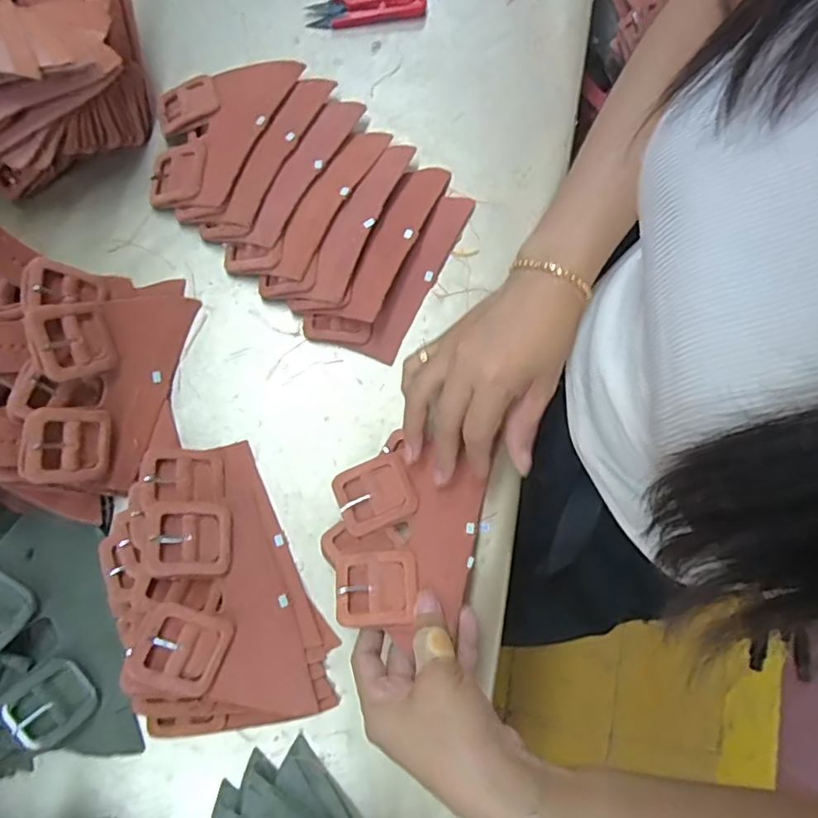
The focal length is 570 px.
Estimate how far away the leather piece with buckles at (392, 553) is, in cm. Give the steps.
Opposite edges: (399, 431), (399, 644)
True size ~ 14.2 cm
Apparent size = 644 - 431 = 213 px
Distance from the camera = focal length * true size / apparent size = 570 * 14.2 / 213 = 38.0 cm
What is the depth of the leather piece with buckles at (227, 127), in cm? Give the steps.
Opposite edges: (251, 64), (162, 210)
True size ~ 13.4 cm
Apparent size = sqrt((251 - 162)**2 + (210 - 64)**2) = 171 px
Distance from the camera = focal length * true size / apparent size = 570 * 13.4 / 171 = 44.7 cm
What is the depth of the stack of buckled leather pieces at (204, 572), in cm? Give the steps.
Opposite edges: (185, 448), (234, 730)
True size ~ 18.8 cm
Apparent size = sqrt((234 - 185)**2 + (730 - 448)**2) = 286 px
Distance from the camera = focal length * true size / apparent size = 570 * 18.8 / 286 = 37.5 cm
